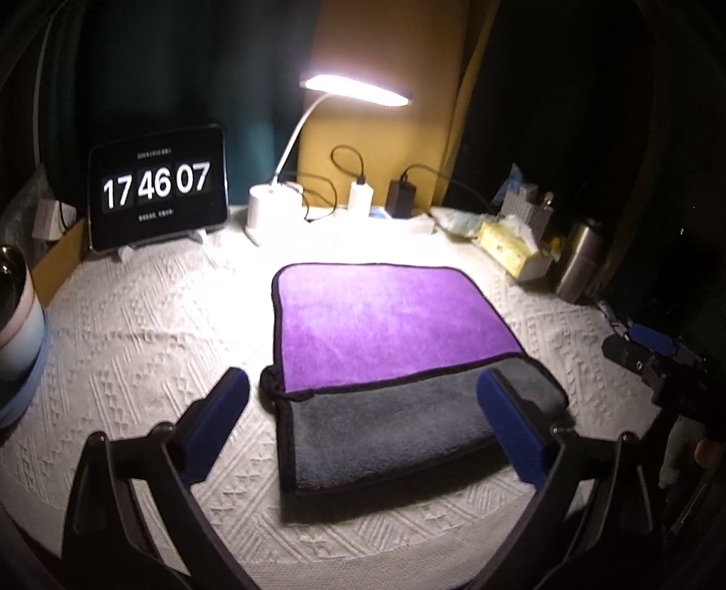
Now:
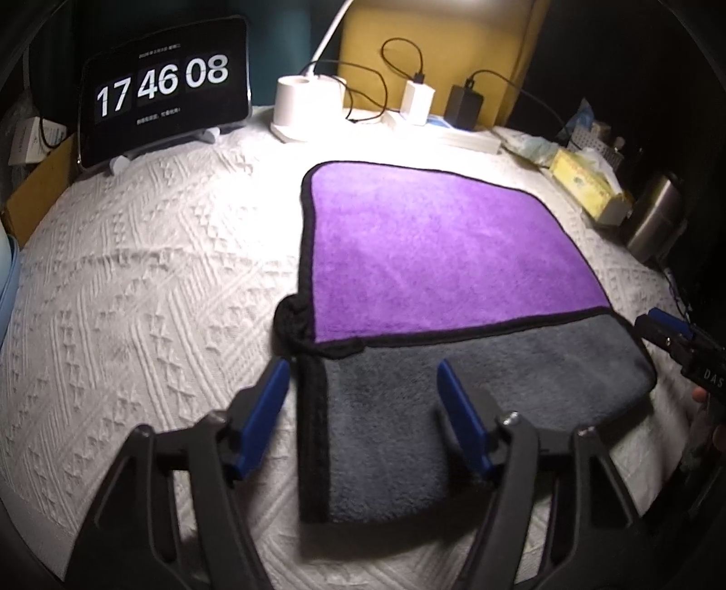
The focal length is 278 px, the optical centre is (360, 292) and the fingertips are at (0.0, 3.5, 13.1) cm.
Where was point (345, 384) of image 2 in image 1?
[303, 415]
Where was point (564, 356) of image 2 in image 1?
[462, 393]
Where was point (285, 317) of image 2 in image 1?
[266, 378]
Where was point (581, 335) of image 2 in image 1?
[482, 377]
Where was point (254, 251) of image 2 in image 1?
[244, 336]
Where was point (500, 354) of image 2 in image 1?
[406, 395]
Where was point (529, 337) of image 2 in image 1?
[431, 383]
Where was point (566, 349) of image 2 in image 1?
[465, 388]
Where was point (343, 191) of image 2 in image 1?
[301, 290]
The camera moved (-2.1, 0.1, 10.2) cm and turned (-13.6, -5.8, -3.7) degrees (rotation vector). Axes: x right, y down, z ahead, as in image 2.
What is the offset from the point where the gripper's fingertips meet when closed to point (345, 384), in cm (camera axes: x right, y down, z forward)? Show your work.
Same point in image 1: (303, 415)
Lens distortion: too large to triangulate
Estimated depth ≈ 12.7 cm
Right of the camera ≈ -0.7 cm
Down from the camera ≈ 4.4 cm
Offset = (right, down, depth) - fingertips = (-0.7, 4.4, 12.7) - (0.0, 3.5, 13.1) = (-0.7, 0.9, -0.4) cm
Would the fingertips close on that exact spot? yes
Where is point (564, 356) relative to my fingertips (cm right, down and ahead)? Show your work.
Same point in image 1: (462, 393)
Lens distortion: too large to triangulate
Estimated depth ≈ 15.3 cm
Right of the camera ≈ 14.3 cm
Down from the camera ≈ 4.5 cm
Offset = (right, down, depth) - fingertips = (14.3, 4.5, 15.3) - (0.0, 3.5, 13.1) = (14.3, 1.0, 2.2) cm
Would the fingertips close on that exact spot? no
